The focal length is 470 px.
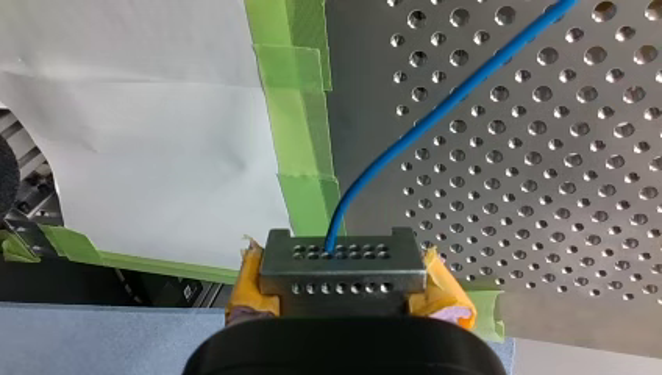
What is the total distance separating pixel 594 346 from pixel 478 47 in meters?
0.259

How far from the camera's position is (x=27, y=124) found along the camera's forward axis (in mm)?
414

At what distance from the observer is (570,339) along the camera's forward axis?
36.0 cm

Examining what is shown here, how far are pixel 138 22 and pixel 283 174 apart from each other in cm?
12.9

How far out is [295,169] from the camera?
32.1 cm

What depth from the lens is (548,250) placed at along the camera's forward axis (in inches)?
12.03

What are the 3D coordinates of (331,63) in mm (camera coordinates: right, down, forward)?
(-1, -75, 258)

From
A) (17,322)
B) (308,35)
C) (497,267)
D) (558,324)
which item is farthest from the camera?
(17,322)

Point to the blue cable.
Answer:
(437,117)

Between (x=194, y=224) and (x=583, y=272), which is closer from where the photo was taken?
(x=583, y=272)

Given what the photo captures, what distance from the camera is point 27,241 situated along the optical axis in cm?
52.8

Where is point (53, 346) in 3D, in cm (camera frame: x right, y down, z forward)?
(-28.9, 15.1, 48.9)

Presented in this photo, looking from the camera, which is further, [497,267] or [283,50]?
[497,267]

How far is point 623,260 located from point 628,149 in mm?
86

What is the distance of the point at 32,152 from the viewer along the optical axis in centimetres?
44.3

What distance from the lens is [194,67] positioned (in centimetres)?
29.4

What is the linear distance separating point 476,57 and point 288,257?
0.159 metres

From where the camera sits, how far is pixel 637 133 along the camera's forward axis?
0.772 feet
